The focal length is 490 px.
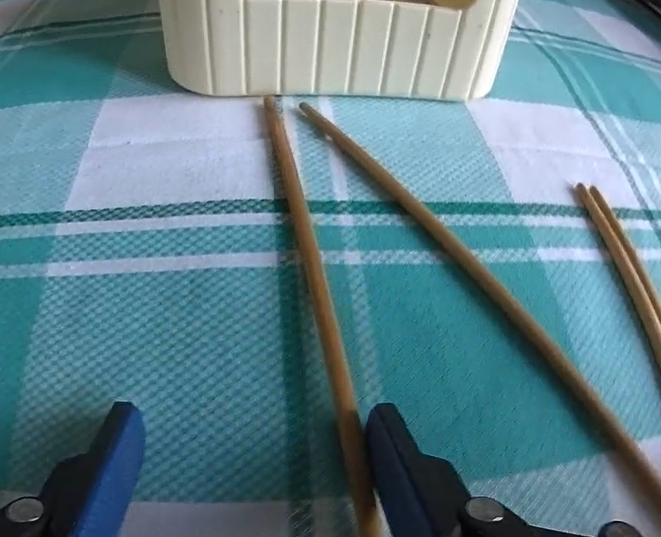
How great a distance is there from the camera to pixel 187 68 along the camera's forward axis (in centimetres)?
19.5

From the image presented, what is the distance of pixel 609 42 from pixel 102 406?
0.42 metres

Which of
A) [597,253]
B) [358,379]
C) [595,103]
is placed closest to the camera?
[358,379]

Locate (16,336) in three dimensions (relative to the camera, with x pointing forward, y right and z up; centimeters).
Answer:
(12.6, -9.4, -2.0)

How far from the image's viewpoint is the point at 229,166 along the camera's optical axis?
17.8 centimetres

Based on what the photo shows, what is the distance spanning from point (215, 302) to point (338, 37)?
121 millimetres

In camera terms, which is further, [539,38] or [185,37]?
[539,38]

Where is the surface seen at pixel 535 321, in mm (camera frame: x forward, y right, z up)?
(149, 67, -16)

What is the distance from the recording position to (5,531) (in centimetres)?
5.8

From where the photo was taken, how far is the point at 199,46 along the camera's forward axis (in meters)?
0.18

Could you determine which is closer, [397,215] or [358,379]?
[358,379]

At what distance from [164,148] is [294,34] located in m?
0.07

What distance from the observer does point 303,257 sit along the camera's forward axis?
15.5 cm

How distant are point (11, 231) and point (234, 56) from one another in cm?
11.3

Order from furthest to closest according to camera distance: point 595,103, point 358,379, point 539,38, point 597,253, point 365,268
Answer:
1. point 539,38
2. point 595,103
3. point 597,253
4. point 365,268
5. point 358,379

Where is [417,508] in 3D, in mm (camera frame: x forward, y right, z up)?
(80, 17, -42)

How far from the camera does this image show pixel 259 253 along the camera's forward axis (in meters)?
0.15

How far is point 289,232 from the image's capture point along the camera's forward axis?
162 mm

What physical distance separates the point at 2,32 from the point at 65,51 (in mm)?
78

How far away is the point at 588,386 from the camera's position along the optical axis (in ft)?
0.45

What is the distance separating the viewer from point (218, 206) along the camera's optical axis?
6.49 inches

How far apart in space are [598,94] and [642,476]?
8.96 inches

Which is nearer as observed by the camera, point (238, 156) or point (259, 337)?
point (259, 337)
